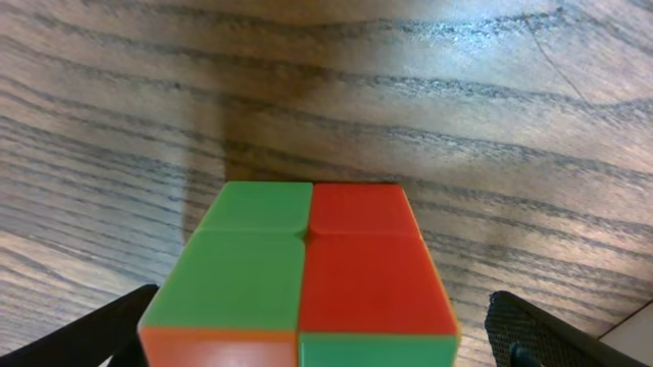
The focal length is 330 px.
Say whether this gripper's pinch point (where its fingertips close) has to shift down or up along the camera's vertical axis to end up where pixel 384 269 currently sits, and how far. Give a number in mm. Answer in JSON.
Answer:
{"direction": "up", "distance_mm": 17}

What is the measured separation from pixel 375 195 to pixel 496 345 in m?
0.05

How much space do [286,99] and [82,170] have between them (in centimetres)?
6.5

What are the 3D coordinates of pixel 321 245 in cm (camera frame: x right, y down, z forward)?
(-0.1, 1.3, 7.1)

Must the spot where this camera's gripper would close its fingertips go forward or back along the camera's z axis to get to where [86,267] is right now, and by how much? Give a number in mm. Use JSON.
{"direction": "forward", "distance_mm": 17}

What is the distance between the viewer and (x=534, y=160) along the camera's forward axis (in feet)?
0.30

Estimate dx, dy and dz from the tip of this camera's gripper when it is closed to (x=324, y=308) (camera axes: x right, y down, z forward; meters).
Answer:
(0.001, -0.013, -0.039)

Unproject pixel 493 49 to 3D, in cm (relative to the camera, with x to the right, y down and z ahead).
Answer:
(4.0, -3.2, 7.9)

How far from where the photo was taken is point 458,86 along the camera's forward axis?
0.272 feet

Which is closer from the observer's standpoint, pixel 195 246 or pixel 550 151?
pixel 195 246

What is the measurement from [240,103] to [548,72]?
7.8cm

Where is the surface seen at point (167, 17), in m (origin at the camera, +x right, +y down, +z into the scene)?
(-0.038, -0.039, 0.077)

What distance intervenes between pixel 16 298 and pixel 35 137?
69 mm

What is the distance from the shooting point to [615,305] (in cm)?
11.5

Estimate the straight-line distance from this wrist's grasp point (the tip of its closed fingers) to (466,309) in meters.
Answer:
0.06

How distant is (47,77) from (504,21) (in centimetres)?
11.4

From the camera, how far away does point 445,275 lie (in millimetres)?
110

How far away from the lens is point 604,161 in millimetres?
91

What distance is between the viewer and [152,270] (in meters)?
0.11

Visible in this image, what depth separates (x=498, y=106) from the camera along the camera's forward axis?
0.278ft

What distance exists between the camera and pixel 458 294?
11.4 cm

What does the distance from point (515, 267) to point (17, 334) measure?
18.7 cm

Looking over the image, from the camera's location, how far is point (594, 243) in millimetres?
103

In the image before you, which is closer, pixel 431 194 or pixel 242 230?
pixel 242 230
